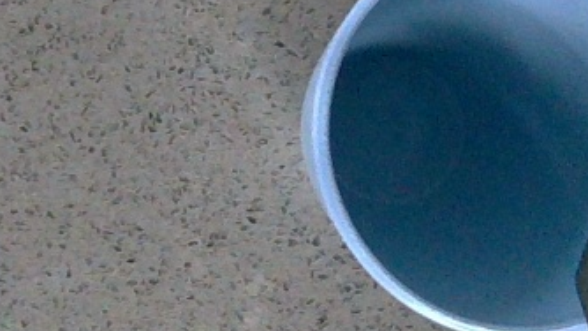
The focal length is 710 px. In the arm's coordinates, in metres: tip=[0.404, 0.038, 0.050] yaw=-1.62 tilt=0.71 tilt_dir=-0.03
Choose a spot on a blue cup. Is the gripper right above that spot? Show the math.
Blue cup: at (534, 147)
Spot straight below the gripper: (241, 246)
Error right in the image ≈ 0.078 m
Error up in the image ≈ 0.028 m
Image right, in the arm's axes = (cos(yaw), sin(yaw)) = (cos(-1.62), sin(-1.62)) = (-0.049, -0.999)
Image up, in the arm's axes = (-sin(yaw), cos(yaw)) = (0.999, -0.049)
Move = error right × image right + error up × image up = 0.078 × (-0.049, -0.999) + 0.028 × (0.999, -0.049) = (0.024, -0.079) m
Target = tip + move = (0.404, 0.038) + (0.024, -0.079) = (0.428, -0.041) m
Distance to move = √(0.024² + (-0.079)²) = 0.083 m
Lined up (within 0.02 m)? 0.083 ≥ 0.02, so no
